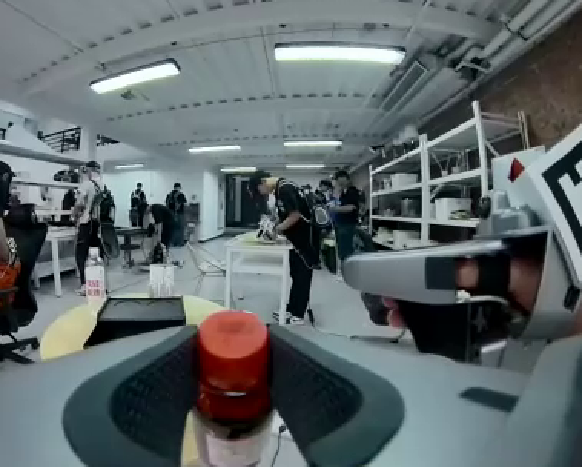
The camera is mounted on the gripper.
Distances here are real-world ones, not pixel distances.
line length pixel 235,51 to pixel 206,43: 0.38 metres
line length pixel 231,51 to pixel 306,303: 2.81 metres
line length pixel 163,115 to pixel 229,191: 2.32 metres
